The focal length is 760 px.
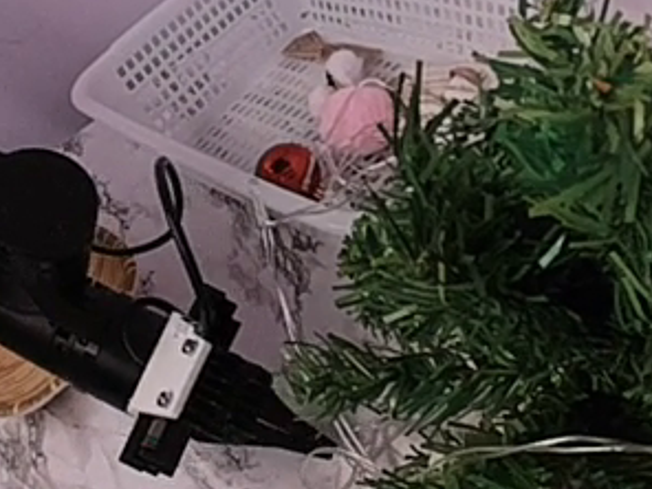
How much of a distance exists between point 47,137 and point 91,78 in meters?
0.227

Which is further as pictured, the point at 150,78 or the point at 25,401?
the point at 150,78

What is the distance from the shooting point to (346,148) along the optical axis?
0.546m

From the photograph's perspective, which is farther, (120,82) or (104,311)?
(120,82)

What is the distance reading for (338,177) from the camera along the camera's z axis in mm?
550

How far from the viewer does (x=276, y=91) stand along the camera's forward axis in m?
0.667

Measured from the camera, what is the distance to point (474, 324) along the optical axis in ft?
0.702

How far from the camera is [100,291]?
0.376 m

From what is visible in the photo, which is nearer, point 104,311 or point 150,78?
point 104,311

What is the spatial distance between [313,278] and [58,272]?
0.755 feet

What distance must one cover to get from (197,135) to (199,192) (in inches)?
2.60

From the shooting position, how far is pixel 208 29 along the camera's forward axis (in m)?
0.659

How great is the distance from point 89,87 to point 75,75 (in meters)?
0.196

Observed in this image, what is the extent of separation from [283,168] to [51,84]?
354 millimetres

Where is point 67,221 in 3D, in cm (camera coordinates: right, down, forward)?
(-11.3, -0.8, 32.1)

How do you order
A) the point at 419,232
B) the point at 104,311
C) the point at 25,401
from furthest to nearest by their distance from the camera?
the point at 25,401 → the point at 104,311 → the point at 419,232

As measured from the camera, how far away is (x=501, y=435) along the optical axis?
0.741 feet

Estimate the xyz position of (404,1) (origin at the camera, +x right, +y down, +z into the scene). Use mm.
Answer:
(64, -203, 609)

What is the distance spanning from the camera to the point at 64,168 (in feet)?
1.096

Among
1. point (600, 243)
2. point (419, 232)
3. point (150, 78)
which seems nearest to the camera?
point (600, 243)

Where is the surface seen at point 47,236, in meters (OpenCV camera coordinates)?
(-0.120, -0.001, 0.314)

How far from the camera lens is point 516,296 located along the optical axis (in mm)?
211

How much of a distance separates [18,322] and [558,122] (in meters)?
0.297
